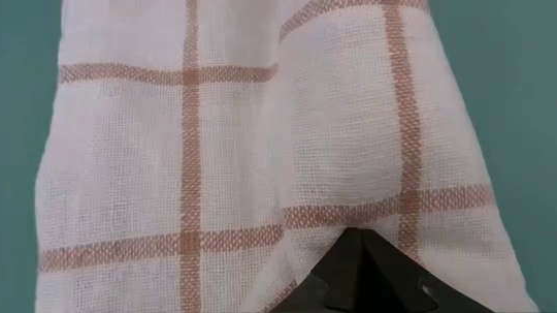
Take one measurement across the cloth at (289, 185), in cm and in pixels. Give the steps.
Physical size ≈ 15.3 cm
Edge pixels: (36, 185), (491, 185)
Apparent size = 491 − 36 = 455 px
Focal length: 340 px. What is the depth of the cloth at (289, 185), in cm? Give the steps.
Depth = focal length × physical size / apparent size = 340 × 15.3 / 455 = 11.4 cm
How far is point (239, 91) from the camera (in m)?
0.124
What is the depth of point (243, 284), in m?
0.115
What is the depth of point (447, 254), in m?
0.107
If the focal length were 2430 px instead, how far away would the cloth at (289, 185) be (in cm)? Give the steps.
Depth = focal length × physical size / apparent size = 2430 × 15.3 / 455 = 81.7 cm
